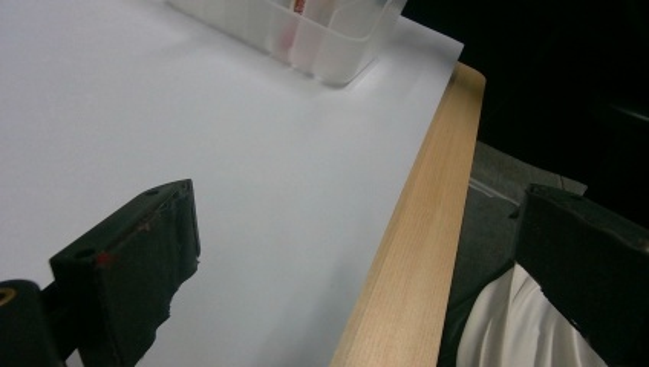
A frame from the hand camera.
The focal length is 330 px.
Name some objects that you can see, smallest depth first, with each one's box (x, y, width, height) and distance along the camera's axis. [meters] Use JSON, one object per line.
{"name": "white cloth", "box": [456, 265, 150, 102], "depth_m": 0.240}
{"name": "clear plastic container", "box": [168, 0, 239, 86], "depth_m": 0.283}

